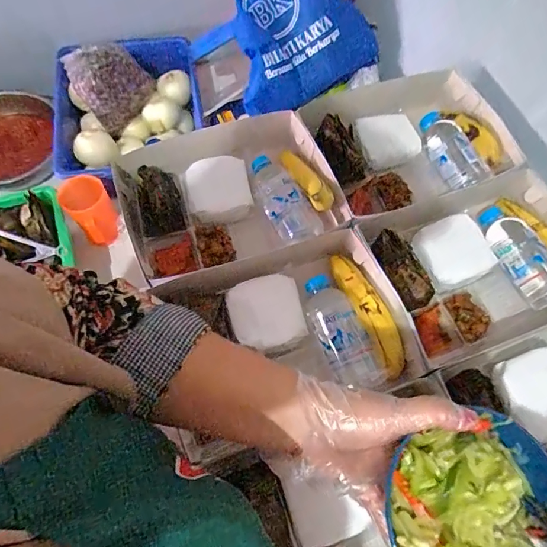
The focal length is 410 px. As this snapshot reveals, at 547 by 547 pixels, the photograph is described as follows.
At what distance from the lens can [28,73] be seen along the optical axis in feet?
2.895

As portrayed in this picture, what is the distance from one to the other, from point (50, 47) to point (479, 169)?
2.681 ft

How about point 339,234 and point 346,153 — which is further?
point 346,153

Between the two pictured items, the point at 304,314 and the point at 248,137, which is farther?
the point at 248,137

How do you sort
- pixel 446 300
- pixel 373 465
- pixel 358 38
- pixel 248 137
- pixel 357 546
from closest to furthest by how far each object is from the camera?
1. pixel 373 465
2. pixel 357 546
3. pixel 446 300
4. pixel 248 137
5. pixel 358 38

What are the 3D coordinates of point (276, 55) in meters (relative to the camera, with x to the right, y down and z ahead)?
(0.006, -0.414, 0.783)

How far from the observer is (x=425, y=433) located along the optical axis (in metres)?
0.304

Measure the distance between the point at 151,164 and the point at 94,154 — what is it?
0.328 m

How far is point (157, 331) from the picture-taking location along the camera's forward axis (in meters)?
0.319

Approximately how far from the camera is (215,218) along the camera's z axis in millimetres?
571

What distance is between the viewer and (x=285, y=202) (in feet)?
1.850

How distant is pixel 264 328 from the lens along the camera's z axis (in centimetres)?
51.6

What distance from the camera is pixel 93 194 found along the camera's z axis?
757mm

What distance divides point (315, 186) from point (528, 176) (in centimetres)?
30.2

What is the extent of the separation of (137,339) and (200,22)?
0.879 metres

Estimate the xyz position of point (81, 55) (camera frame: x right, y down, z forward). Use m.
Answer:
(-0.369, -0.420, 0.793)

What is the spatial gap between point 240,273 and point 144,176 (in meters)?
0.191

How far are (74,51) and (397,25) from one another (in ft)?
2.138

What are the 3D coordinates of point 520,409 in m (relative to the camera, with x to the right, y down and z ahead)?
(0.281, 0.155, 0.468)

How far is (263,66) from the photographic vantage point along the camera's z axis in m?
0.771

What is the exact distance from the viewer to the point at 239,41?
0.796 m

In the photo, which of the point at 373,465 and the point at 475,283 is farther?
the point at 475,283

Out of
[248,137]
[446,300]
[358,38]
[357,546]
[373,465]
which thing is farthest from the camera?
[358,38]
